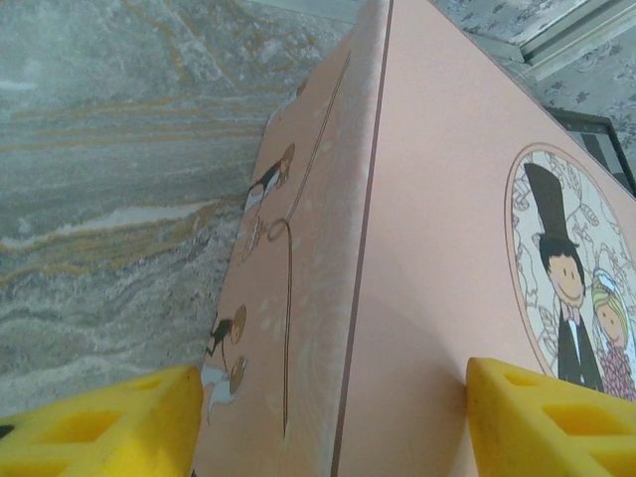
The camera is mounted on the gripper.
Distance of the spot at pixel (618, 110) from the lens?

Roughly 17.8 in.

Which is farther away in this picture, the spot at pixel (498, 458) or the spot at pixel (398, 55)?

the spot at pixel (398, 55)

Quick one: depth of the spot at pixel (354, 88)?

Depth: 4.4 in.

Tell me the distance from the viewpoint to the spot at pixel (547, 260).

Maybe 5.3 in.

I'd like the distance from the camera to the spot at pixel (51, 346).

About 4.6 in.

